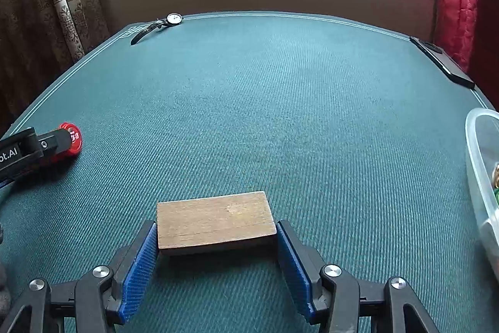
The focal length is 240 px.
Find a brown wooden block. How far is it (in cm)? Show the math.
Location: (190, 226)
Endpoints: (157, 229), (272, 216)
Size in pixels = √((272 - 157)² + (229 - 216)²) = 116 px
True size ≈ 5.8 cm
Depth = focal length · true size / size in pixels = 240 · 5.8 / 116 = 12.0 cm
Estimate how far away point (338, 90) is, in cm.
20.1
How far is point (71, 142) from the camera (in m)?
0.169
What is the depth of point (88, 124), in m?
0.223
